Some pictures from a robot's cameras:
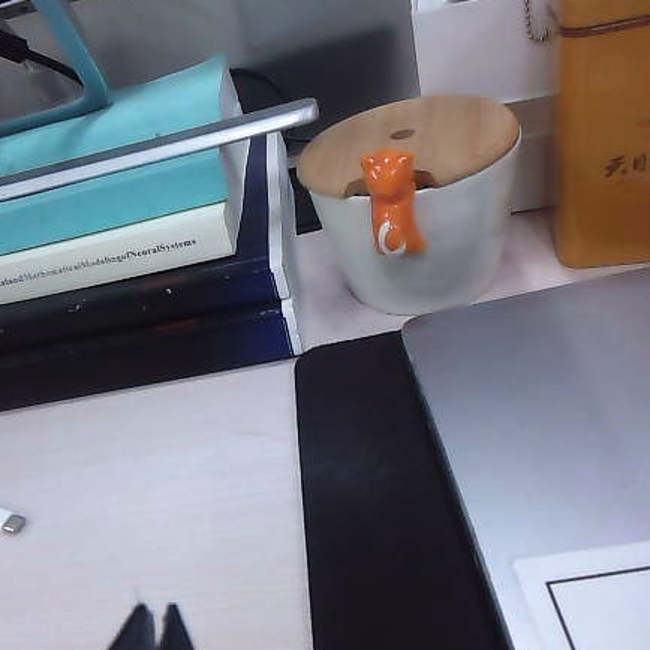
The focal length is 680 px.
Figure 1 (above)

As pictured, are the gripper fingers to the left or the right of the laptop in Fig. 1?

left

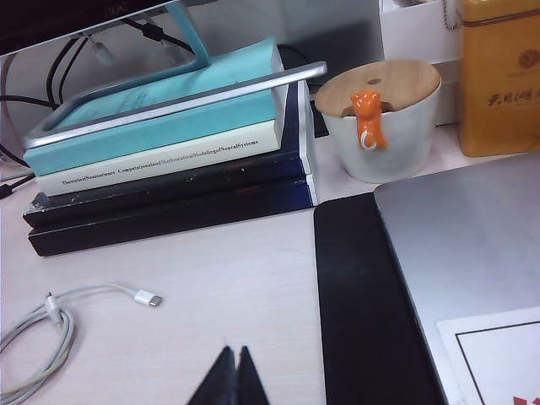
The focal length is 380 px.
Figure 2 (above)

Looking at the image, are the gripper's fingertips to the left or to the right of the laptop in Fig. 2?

left

